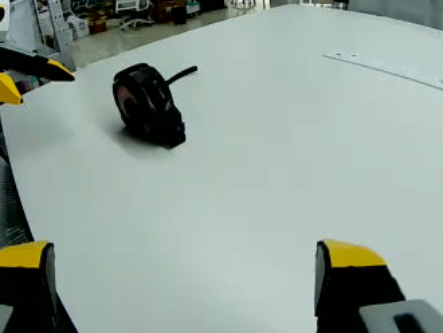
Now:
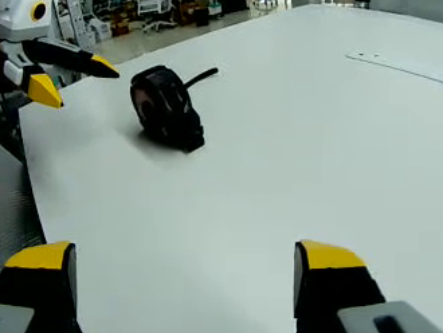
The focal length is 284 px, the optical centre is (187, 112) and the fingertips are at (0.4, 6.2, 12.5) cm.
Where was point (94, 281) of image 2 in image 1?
[82, 277]
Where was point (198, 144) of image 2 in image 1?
[180, 141]
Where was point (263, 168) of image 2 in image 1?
[245, 164]
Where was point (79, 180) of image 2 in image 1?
[63, 177]
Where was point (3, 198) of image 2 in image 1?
out of view
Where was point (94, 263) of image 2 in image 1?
[81, 260]
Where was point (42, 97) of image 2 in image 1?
[6, 97]
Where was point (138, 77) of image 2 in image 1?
[121, 74]
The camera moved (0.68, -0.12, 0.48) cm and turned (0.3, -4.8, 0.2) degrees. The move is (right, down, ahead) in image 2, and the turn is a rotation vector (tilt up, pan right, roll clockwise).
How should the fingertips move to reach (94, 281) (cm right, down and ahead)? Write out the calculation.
In image 1: (82, 277)
Lens distortion: too large to triangulate
Estimated depth ≈ 18.4 cm
Right of the camera ≈ -7.2 cm
Down from the camera ≈ 13.1 cm
Offset = (right, down, depth) - fingertips = (-7.2, 13.1, 18.4) - (0.4, 6.2, 12.5) = (-7.6, 6.9, 5.9) cm
Is that point where the fingertips would close? no
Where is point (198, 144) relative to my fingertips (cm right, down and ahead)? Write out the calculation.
In image 1: (180, 141)
Lens distortion: small
With the camera's turn undone = (180, 141) rotated by (-0.3, 4.8, -0.2) degrees = (204, 143)
Parallax in x = 204 - 198 = 6 px, too small to triangulate
Estimated depth ≈ 32.1 cm
Right of the camera = (x - centre x) * depth / focal length = (198 - 187) * 32.1 / 284 = 1.2 cm
Down from the camera = (y - centre y) * depth / focal length = (144 - 112) * 32.1 / 284 = 3.6 cm
Offset = (right, down, depth) - fingertips = (1.2, 3.6, 32.1) - (0.4, 6.2, 12.5) = (0.8, -2.6, 19.6) cm
Is that point where the fingertips would close? no
